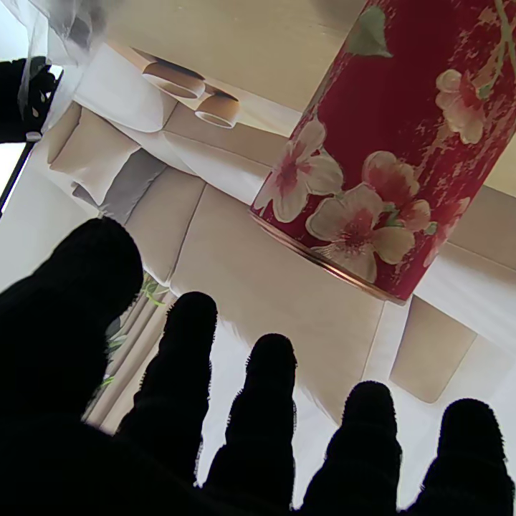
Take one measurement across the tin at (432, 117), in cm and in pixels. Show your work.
True size ≈ 9.2 cm
Opposite edges: (335, 57), (498, 158)
Size in pixels = √((498 − 335)² + (158 − 57)²) = 192 px
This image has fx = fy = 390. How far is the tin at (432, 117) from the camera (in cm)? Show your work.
Depth = focal length × true size ÷ size in pixels = 390 × 9.2 ÷ 192 = 18.7 cm
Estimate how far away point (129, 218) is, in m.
0.856
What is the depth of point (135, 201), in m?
0.876
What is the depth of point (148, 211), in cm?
83.6
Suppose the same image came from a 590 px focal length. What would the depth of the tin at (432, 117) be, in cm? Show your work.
Depth = focal length × true size ÷ size in pixels = 590 × 9.2 ÷ 192 = 28.3 cm
